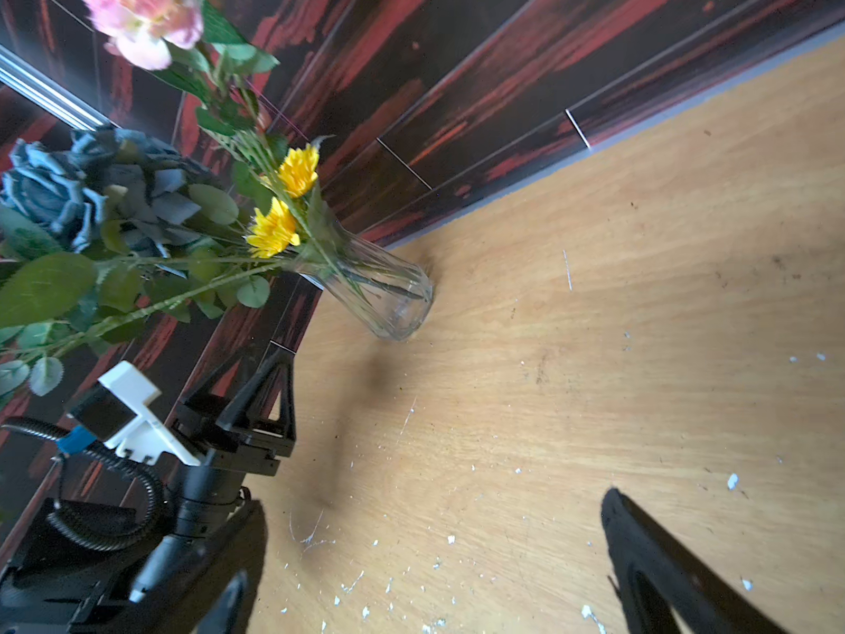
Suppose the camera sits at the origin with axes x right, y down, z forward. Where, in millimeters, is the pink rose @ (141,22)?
(-183, -173, 226)
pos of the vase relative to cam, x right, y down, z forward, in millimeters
(-54, -32, 453)
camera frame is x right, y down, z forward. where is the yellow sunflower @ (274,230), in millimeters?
(-165, -85, 384)
